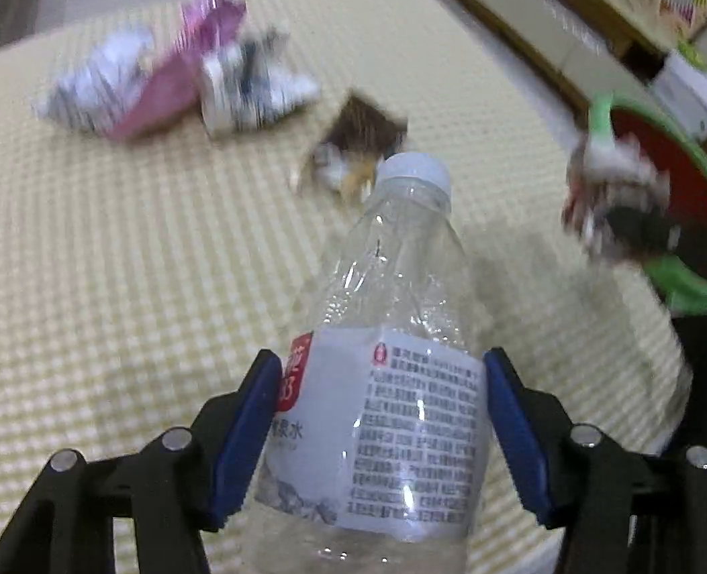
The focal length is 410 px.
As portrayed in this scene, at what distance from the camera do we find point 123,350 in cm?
18.8

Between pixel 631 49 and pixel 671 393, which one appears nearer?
pixel 671 393

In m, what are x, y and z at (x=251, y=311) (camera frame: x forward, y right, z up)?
(0.211, -0.053, -0.013)

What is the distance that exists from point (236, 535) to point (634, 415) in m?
0.258

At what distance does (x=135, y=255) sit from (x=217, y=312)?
0.060 meters

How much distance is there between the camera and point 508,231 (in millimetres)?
267

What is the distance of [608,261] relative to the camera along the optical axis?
0.166 meters

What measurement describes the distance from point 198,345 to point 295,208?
97 mm

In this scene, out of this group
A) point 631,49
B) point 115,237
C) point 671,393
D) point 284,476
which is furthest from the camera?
point 631,49

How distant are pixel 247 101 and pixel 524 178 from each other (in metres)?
0.211

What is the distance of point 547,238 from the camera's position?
0.895 feet

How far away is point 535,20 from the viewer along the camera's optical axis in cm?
100.6

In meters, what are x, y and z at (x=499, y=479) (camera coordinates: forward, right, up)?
(0.199, 0.077, -0.107)

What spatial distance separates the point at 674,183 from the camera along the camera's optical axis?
0.396m

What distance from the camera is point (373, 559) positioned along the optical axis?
8.2 centimetres

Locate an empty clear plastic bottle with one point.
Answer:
[379, 435]

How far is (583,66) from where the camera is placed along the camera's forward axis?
962mm

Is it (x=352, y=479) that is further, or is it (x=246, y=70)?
(x=246, y=70)

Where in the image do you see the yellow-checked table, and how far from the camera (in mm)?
(117, 267), 203 mm
